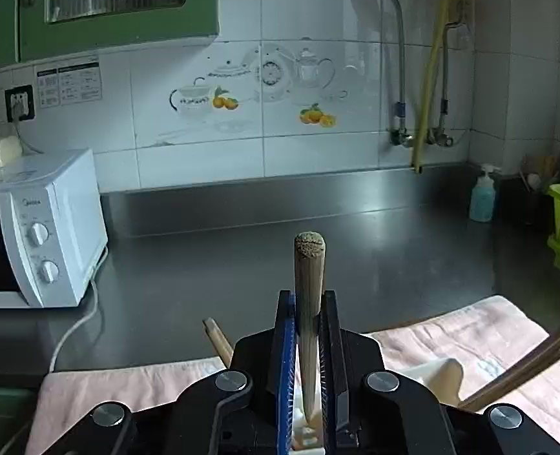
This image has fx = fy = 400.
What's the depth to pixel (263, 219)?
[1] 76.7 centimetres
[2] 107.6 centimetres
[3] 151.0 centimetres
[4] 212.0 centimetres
2
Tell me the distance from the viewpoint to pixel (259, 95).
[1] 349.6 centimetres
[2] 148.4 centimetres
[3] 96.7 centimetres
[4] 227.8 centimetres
3
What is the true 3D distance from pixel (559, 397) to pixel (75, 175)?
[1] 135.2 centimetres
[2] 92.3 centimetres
2
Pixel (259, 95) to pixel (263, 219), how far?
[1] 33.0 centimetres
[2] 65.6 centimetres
1
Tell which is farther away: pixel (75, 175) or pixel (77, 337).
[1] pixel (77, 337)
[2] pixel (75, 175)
2
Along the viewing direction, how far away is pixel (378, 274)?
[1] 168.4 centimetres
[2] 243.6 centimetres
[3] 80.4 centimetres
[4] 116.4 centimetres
3
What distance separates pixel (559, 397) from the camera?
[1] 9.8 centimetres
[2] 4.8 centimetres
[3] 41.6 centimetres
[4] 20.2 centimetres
3
